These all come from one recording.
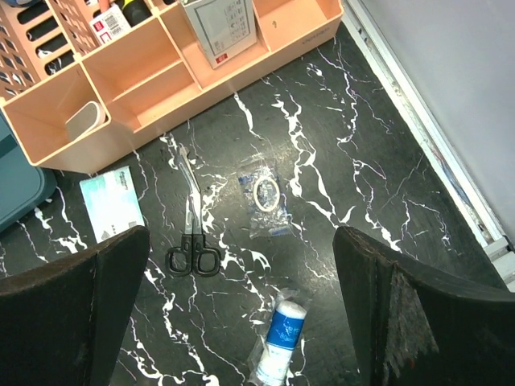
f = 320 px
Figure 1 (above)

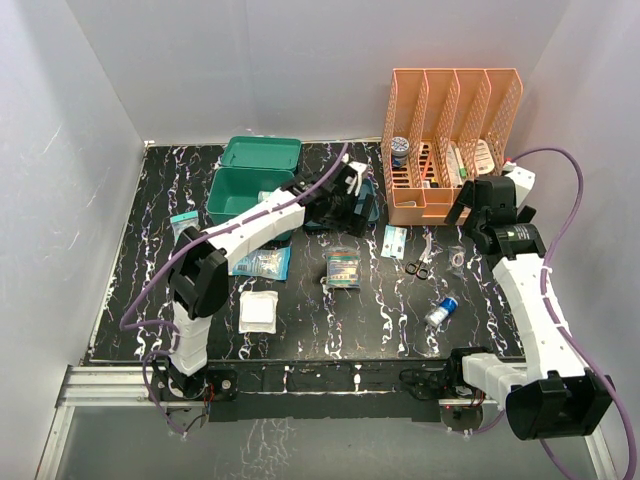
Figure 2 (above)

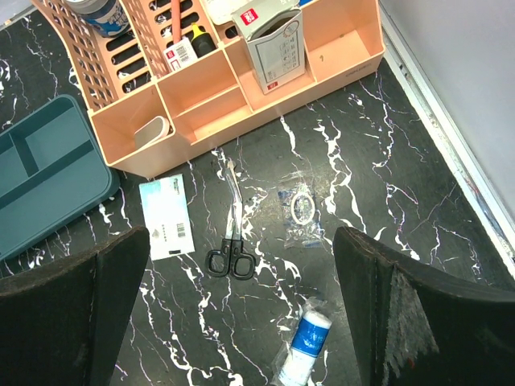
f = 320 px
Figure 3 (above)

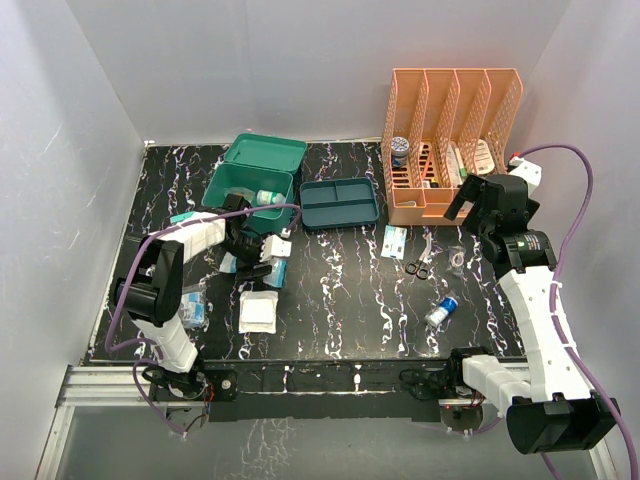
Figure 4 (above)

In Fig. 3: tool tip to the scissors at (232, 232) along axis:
133 millimeters
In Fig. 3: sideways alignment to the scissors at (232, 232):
22 millimeters to the left
